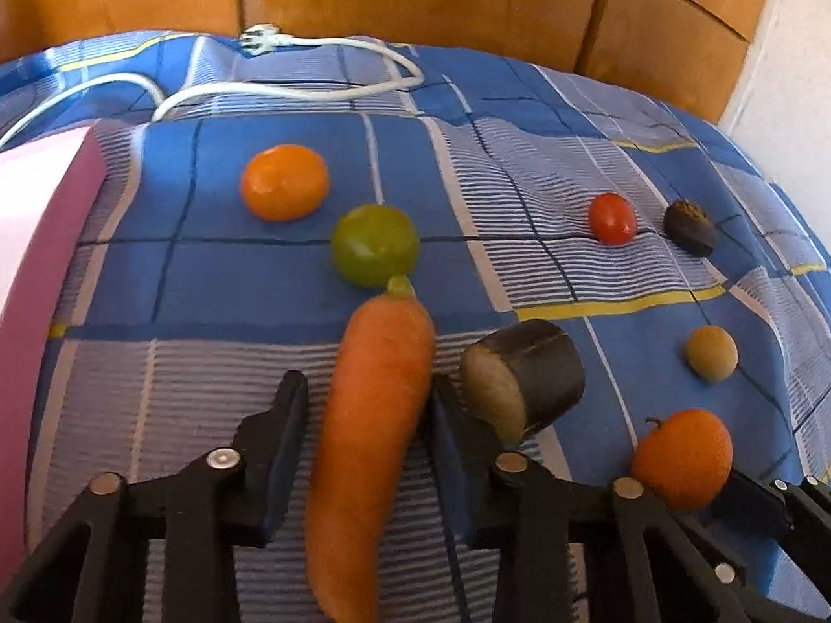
one word, left or right: which side of the pink tray located at x=26, y=322 is the green fruit located at x=375, y=245 on in the picture?
Right.

For the pink tray located at x=26, y=322 to end up at the dark cut chunk, does it shift right or left?
Right.

Direction check: does moving the carrot to the pink tray located at x=26, y=322 mean going left or right in the image?
Left.

